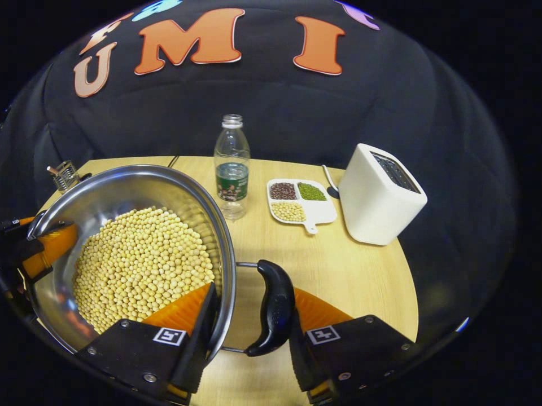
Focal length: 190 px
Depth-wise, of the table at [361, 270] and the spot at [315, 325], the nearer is the spot at [315, 325].
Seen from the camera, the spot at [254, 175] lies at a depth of forty-eight centimetres.
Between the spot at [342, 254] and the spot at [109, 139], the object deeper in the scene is the spot at [109, 139].
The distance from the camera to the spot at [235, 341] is seventeen centimetres.
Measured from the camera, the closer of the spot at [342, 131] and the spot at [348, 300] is the spot at [348, 300].
